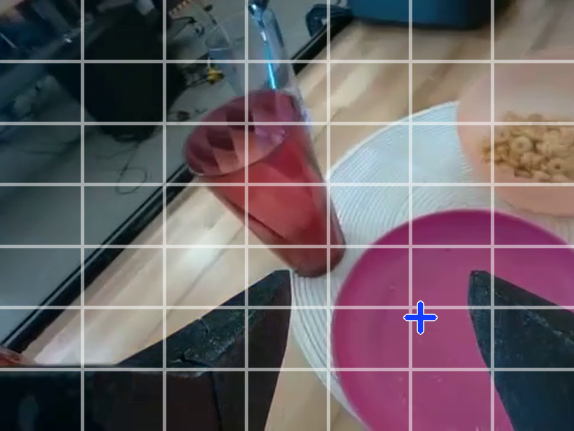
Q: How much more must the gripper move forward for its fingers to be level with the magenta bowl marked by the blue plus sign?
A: 16.6 cm
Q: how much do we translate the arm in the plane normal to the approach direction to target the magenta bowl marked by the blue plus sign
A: right: 4.9 cm, down: 12.3 cm
